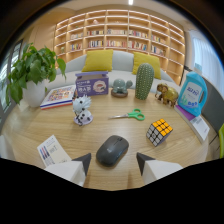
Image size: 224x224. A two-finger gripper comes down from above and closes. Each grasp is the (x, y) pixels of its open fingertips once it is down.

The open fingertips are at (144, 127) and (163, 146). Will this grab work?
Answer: Yes

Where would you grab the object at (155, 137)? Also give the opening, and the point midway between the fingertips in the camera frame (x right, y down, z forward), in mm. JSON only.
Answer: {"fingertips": [[146, 128], [171, 137]], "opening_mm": 88, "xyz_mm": [141, 62, 229]}

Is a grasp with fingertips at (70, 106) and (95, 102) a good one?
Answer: Yes

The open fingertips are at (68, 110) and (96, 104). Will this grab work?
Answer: Yes

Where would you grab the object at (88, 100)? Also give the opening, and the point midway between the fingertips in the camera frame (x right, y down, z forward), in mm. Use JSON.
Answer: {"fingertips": [[70, 110], [94, 104]], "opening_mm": 76, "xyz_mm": [-89, -16, 252]}

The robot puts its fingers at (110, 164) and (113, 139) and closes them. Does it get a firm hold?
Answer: No

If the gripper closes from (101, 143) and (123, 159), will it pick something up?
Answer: Yes

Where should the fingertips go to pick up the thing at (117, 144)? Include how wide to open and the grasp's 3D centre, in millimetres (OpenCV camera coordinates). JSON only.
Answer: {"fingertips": [[101, 143], [125, 158]], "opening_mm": 75, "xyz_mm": [1, 97, 206]}

